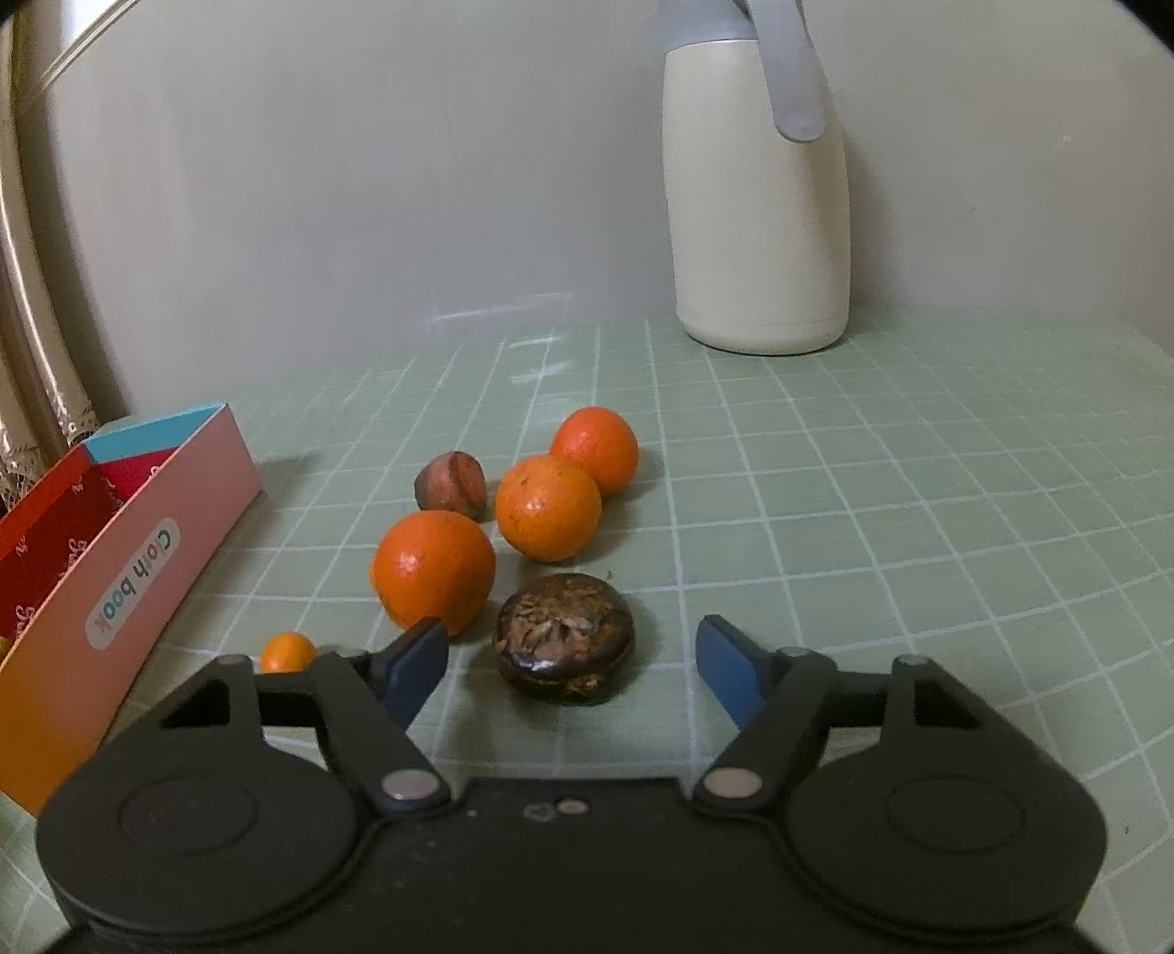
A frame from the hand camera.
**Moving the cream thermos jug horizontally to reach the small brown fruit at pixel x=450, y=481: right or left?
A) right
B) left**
B

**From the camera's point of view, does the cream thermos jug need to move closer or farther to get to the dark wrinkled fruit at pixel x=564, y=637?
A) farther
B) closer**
B

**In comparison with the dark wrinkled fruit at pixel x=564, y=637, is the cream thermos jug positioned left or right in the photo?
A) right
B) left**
A

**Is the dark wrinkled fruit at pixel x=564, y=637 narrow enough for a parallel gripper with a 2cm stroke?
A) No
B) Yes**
A

